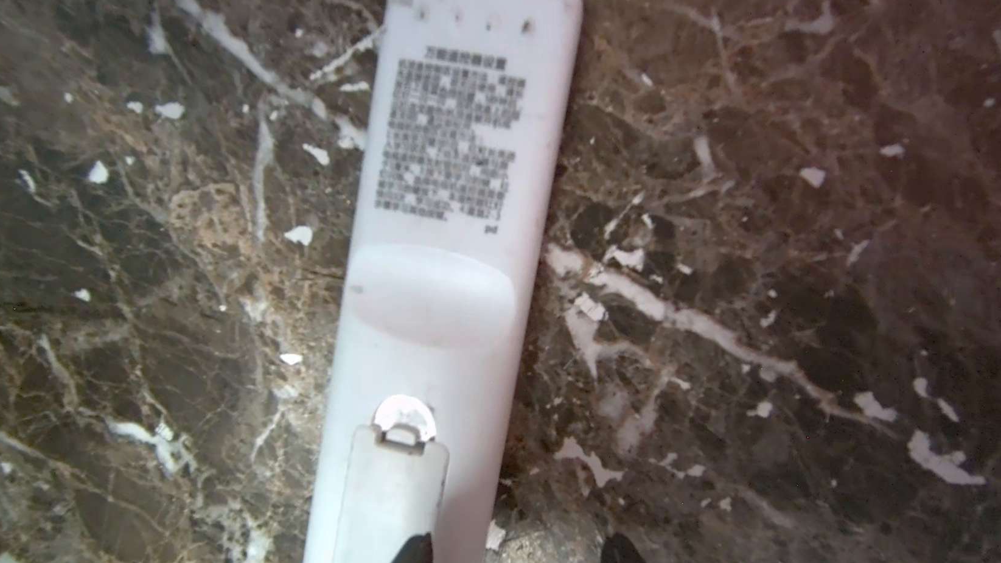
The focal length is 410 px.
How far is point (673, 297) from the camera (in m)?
0.11
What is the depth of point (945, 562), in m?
0.11
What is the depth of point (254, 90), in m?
0.12
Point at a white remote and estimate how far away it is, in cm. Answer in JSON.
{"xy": [476, 64], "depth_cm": 9.8}
